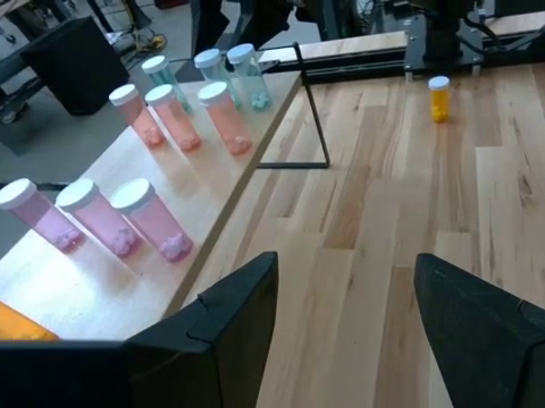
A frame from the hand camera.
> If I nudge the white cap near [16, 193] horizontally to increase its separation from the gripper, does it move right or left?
left
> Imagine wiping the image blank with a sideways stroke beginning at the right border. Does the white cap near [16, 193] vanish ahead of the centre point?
no
